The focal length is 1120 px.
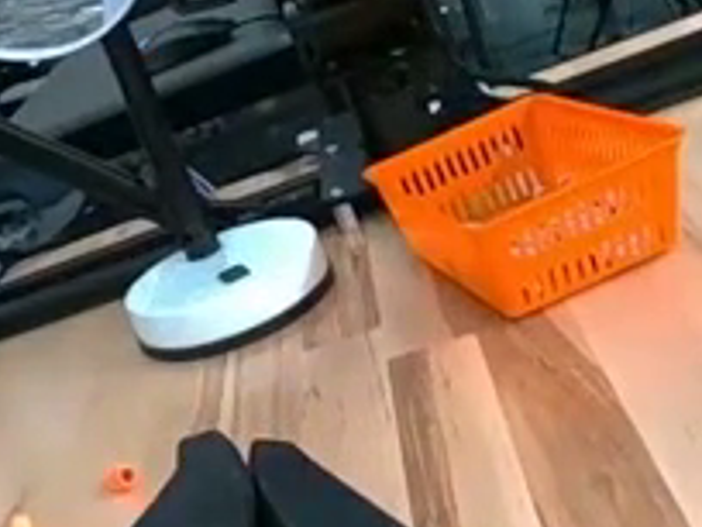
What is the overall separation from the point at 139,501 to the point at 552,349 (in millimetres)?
199

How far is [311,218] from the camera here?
29.80 inches

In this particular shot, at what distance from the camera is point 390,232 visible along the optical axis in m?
0.715

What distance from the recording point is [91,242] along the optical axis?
91.4 cm

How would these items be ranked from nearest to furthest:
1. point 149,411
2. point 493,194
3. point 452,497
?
point 452,497, point 149,411, point 493,194

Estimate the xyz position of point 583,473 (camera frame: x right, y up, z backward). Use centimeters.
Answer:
(8.2, -7.7, -42.4)

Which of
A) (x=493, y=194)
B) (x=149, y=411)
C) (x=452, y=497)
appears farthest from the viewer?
(x=493, y=194)

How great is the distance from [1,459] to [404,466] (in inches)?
9.91

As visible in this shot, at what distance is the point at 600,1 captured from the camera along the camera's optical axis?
150.29 inches

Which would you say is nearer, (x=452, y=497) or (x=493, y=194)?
(x=452, y=497)

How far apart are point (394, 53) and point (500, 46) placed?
3297 millimetres

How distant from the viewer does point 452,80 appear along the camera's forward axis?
29.70 inches

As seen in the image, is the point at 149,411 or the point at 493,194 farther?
the point at 493,194

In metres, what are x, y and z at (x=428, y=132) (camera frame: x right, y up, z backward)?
(0.046, 0.084, -0.742)

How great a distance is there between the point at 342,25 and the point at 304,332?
20.3 centimetres

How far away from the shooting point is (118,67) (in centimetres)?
65.5

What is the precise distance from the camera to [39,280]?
823 millimetres

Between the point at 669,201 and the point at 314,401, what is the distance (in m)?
0.188

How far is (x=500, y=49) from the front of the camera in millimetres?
3936

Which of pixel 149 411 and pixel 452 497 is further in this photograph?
pixel 149 411

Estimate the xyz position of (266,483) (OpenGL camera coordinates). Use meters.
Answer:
(-0.007, -0.018, -0.092)

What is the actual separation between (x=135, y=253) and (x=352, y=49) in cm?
22.1

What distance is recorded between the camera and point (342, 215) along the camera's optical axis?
747mm
